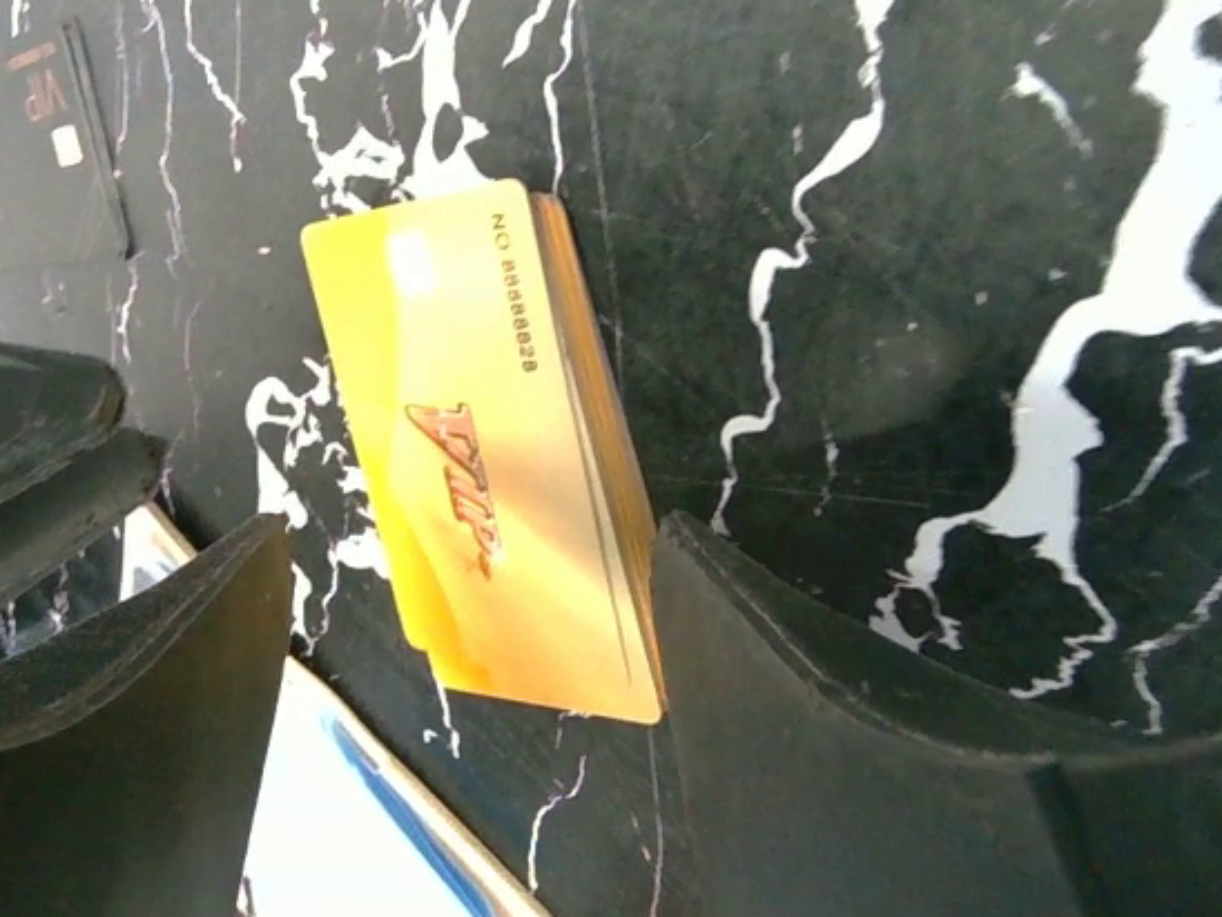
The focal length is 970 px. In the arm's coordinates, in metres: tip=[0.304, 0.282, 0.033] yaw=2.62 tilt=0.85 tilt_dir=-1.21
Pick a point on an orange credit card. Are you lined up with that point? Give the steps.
Orange credit card: pixel (511, 512)
Spot straight below the gripper: (524, 498)
Offset right in the picture ≈ -0.002 m
Offset up in the picture ≈ -0.004 m
Picture right, in the arm's axes = (cos(yaw), sin(yaw)) = (cos(2.62), sin(2.62)) = (-0.867, 0.498)
Picture up, in the arm's axes = (-sin(yaw), cos(yaw)) = (-0.498, -0.867)
Move = offset right × picture right + offset up × picture up = -0.002 × (-0.867, 0.498) + (-0.004) × (-0.498, -0.867) = (0.004, 0.002) m
Goal = tip + move = (0.304, 0.282) + (0.004, 0.002) = (0.308, 0.284) m
Distance to move = √(0.004² + 0.002²) = 0.004 m
Lined up (within 0.02 m)? 0.004 < 0.02, so yes
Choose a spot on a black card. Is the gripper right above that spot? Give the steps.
Black card: pixel (32, 161)
Spot straight below the gripper: (524, 498)
Offset right in the picture ≈ -0.165 m
Offset up in the picture ≈ 0.040 m
Picture right, in the arm's axes = (cos(yaw), sin(yaw)) = (cos(2.62), sin(2.62)) = (-0.867, 0.498)
Picture up, in the arm's axes = (-sin(yaw), cos(yaw)) = (-0.498, -0.867)
Move = offset right × picture right + offset up × picture up = -0.165 × (-0.867, 0.498) + 0.040 × (-0.498, -0.867) = (0.123, -0.117) m
Goal = tip + move = (0.304, 0.282) + (0.123, -0.117) = (0.427, 0.165) m
Distance to move = √(0.123² + (-0.117)²) = 0.170 m
Lined up (within 0.02 m)? 0.170 ≥ 0.02, so no
